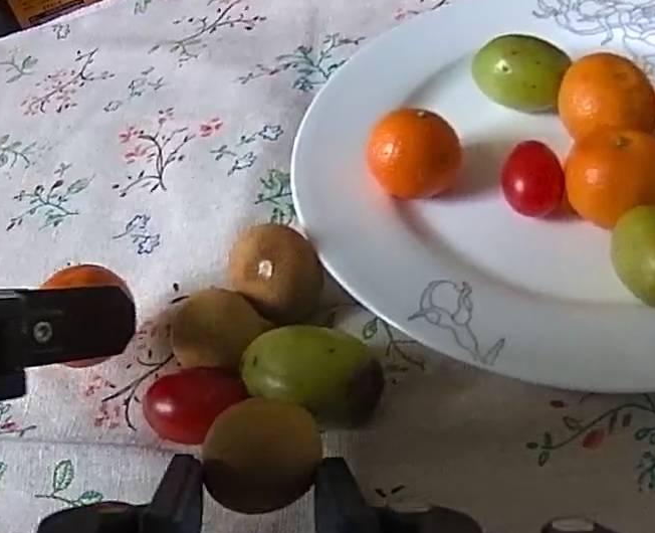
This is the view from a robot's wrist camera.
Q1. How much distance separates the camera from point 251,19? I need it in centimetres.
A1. 36.3 centimetres.

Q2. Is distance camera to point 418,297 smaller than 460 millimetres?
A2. Yes.

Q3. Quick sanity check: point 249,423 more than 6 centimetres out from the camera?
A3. Yes.

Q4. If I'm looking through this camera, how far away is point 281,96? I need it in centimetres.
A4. 30.3 centimetres.

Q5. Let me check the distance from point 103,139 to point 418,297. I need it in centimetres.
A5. 18.7 centimetres.

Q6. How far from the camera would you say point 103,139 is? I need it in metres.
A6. 0.323 metres.

